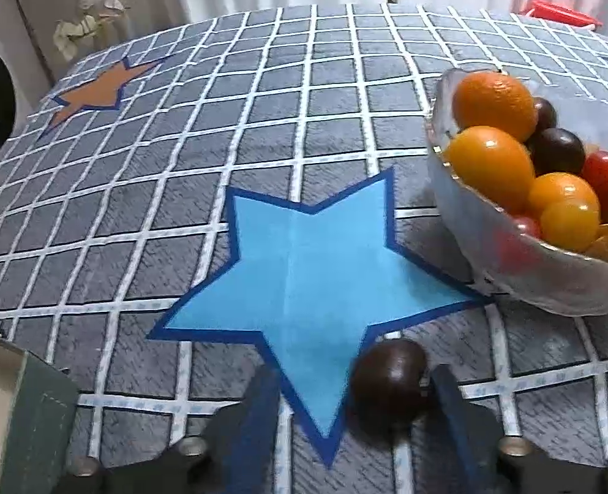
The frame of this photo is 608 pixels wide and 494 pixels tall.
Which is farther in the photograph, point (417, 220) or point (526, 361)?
point (417, 220)

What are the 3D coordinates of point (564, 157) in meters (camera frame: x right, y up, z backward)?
(0.106, 0.040, -0.127)

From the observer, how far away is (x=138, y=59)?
36.4 cm

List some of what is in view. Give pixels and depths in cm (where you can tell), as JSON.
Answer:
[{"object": "dark round fruit", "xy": [390, 385], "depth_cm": 10.2}, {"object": "glass bowl", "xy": [562, 279]}]

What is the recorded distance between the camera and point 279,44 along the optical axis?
0.31 meters

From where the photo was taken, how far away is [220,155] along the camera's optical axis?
214 millimetres

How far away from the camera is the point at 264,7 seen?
1.21 meters

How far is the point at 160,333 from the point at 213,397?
37mm

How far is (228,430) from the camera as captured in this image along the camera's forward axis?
8.2cm

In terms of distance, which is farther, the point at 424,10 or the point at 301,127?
the point at 424,10

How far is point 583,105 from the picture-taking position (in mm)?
142

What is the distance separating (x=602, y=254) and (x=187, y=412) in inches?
6.09

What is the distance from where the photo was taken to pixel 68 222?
202 mm

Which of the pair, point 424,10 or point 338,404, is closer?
point 338,404

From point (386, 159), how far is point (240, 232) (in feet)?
0.28

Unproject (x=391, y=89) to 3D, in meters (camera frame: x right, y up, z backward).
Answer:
(0.057, 0.109, -0.239)

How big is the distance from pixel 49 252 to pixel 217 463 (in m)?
0.18

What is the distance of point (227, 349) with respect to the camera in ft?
0.45
